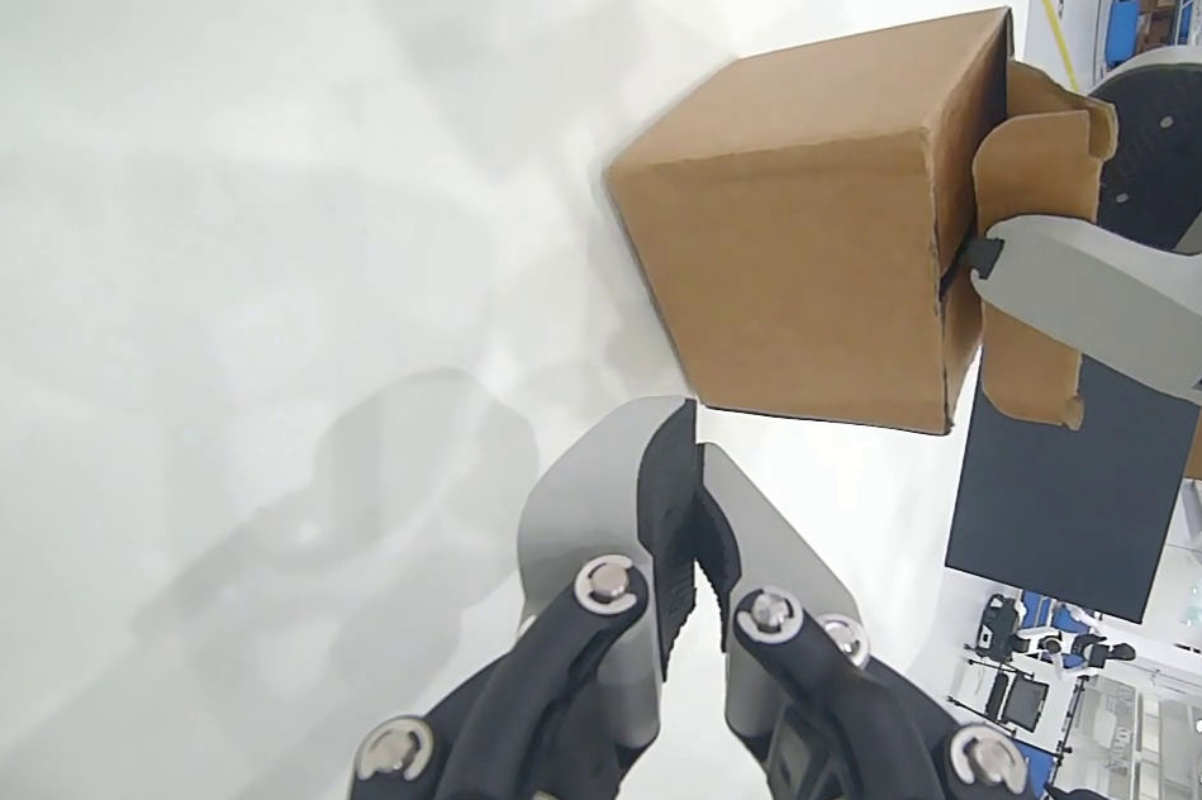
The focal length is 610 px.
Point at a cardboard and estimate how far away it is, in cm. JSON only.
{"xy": [797, 212], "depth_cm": 13.3}
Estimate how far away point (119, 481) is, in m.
0.09
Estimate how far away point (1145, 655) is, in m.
6.10
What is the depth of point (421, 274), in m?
0.12
